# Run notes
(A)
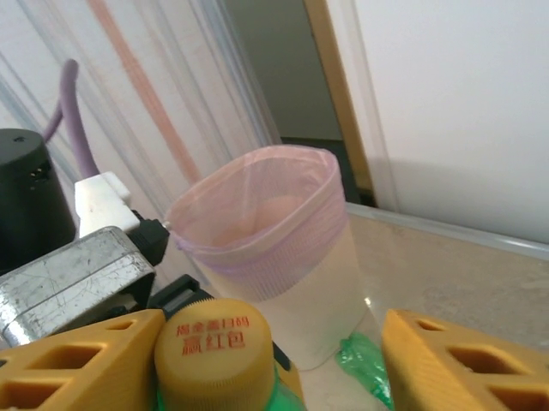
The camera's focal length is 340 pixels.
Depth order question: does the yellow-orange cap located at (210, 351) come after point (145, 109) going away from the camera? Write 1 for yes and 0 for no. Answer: 0
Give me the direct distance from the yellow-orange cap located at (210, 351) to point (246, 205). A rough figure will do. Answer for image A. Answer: Approximately 58 cm.
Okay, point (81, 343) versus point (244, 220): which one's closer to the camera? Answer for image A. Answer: I'd say point (81, 343).
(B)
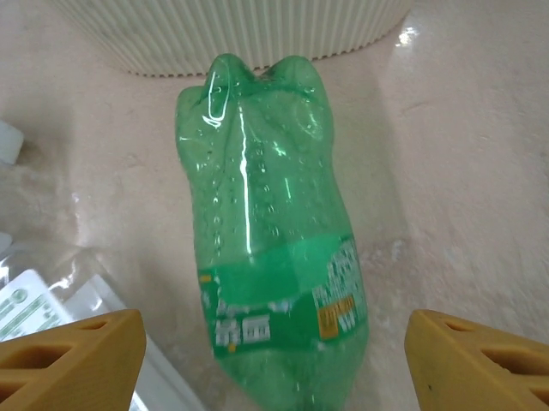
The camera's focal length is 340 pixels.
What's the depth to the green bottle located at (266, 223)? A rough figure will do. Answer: Roughly 11 cm.
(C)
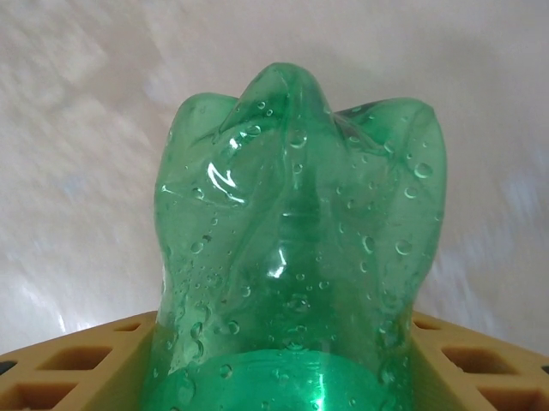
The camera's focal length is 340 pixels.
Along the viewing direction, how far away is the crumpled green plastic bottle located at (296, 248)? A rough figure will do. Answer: Maybe 7 cm.
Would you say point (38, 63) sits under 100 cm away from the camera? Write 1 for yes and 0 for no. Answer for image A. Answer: 1
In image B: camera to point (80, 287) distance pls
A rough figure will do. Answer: It's 17 cm away.
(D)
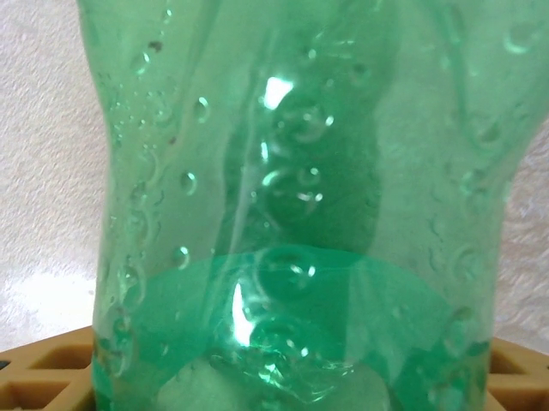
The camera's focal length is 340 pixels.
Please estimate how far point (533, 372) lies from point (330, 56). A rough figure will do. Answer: Approximately 7 cm.
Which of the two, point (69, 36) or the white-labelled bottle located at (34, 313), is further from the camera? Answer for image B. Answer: Point (69, 36), I'd say.
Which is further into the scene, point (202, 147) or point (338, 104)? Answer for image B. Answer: Point (338, 104).
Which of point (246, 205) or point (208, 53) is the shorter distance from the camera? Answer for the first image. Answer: That would be point (246, 205).
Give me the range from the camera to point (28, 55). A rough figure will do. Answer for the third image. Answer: About 12 cm.
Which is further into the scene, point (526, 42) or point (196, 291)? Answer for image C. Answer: Point (526, 42) is farther.
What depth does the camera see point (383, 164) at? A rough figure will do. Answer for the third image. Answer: The depth is 8 cm.
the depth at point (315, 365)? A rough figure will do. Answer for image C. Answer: Somewhere near 6 cm.
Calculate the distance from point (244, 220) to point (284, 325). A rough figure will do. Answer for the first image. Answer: Around 24 cm.
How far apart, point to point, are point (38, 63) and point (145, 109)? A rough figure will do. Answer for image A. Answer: 20 cm
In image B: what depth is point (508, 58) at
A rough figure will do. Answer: Around 18 cm.
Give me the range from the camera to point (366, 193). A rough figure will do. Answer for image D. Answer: I'd estimate 8 cm.
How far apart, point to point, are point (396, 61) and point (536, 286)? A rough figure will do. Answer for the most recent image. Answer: About 7 cm.
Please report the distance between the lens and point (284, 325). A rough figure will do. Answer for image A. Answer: Point (284, 325) sits about 49 cm away.
